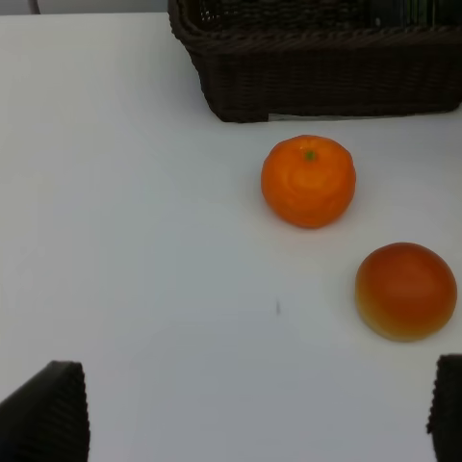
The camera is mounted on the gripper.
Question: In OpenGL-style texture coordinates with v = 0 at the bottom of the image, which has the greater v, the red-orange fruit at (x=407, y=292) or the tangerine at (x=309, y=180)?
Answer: The tangerine

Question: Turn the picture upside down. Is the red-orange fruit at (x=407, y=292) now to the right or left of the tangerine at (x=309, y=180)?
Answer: Left

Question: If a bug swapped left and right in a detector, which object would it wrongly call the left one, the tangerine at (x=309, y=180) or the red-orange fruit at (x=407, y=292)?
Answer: The red-orange fruit

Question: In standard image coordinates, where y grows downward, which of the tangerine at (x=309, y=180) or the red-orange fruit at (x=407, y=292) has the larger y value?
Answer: The red-orange fruit

